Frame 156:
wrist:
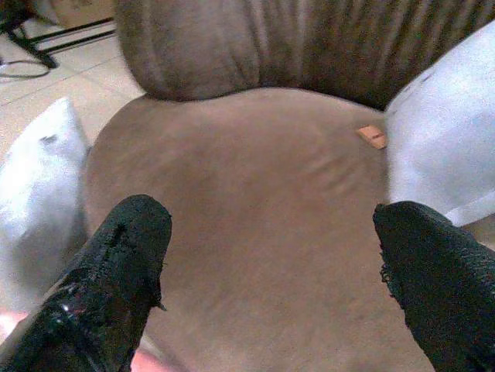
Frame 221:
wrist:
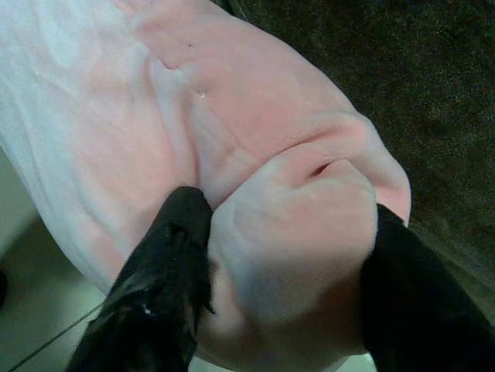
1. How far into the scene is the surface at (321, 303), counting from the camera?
68 mm
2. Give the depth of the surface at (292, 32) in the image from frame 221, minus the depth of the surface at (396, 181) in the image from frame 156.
-166 mm
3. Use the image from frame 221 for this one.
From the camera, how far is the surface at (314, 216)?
66 mm
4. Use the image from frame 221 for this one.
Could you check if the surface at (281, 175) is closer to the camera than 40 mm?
no
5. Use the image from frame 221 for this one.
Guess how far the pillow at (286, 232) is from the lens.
66 mm
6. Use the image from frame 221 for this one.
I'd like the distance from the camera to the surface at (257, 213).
69 mm
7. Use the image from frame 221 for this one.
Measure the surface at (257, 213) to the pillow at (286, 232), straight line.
8 mm
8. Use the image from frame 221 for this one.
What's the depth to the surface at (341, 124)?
80 mm
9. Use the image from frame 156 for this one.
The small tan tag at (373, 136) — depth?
487 mm
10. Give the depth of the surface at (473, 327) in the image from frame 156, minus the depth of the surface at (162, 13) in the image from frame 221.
-48 mm
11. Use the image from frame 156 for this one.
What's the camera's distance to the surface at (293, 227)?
342 mm
